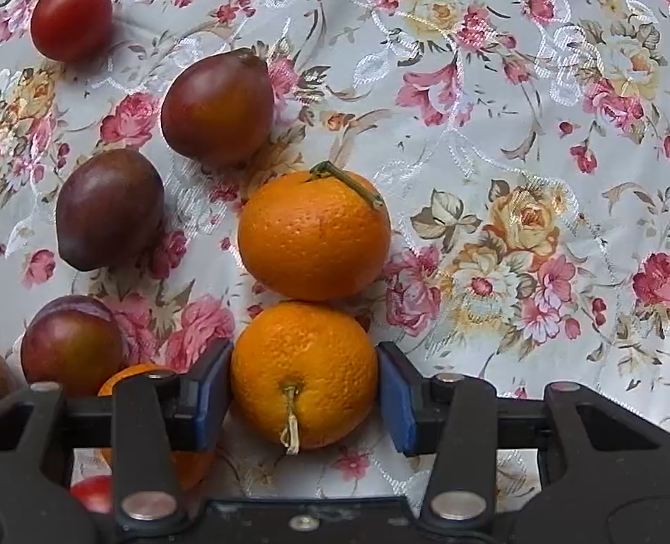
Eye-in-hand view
[INFO] depth at the spot at (x=437, y=244) (millimetres): 164
[INFO] depth at the cherry tomato at (x=72, y=18) (millimetres): 162
[INFO] depth at the small orange at (x=304, y=375) (millimetres): 117
[INFO] depth at the spot at (x=661, y=241) (millimetres): 162
[INFO] depth at the spot at (x=475, y=394) (millimetres): 90
